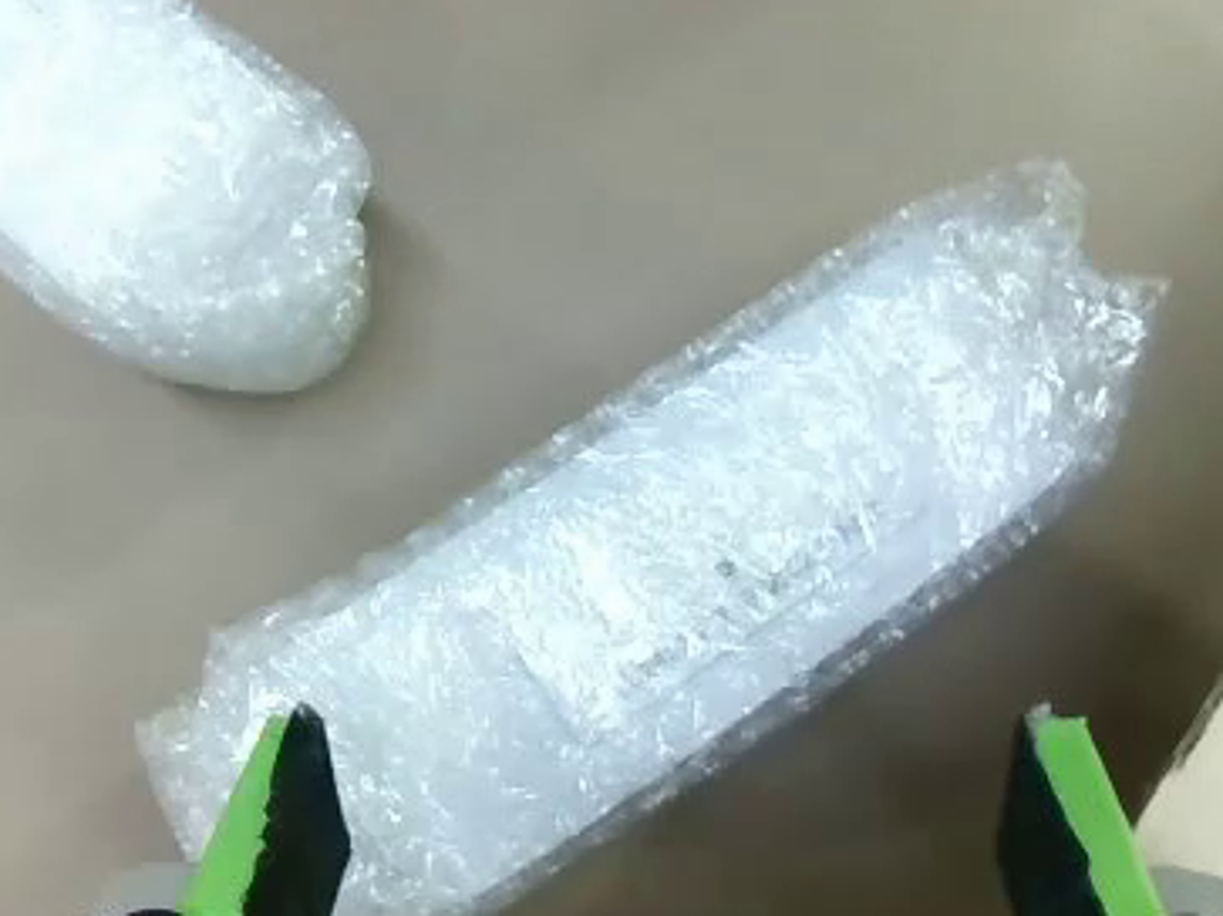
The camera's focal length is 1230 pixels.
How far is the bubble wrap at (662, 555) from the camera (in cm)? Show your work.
Actual size ≈ 5.4 cm
Opposite edges: (579, 421), (767, 724)
Size in pixels = √((767 − 579)² + (724 − 421)²) = 357 px
Depth = focal length × actual size / size in pixels = 1230 × 5.4 / 357 = 18.6 cm
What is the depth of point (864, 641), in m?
0.18
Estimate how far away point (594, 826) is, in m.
0.17
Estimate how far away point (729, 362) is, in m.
0.18
